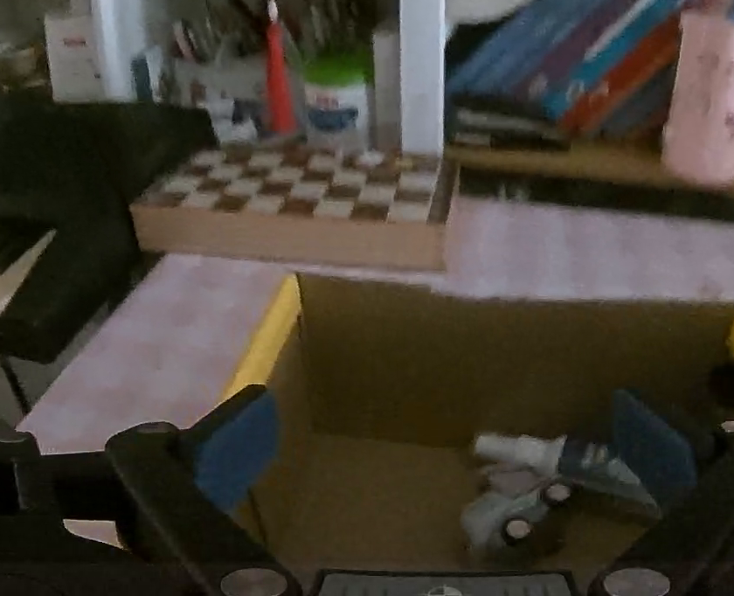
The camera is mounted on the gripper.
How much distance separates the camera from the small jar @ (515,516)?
288 millimeters
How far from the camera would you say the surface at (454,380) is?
348 millimeters
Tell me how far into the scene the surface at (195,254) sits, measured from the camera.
575 millimeters
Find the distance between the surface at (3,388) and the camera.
1156 millimeters
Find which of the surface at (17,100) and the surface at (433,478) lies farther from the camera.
the surface at (17,100)
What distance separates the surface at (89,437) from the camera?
397 millimeters
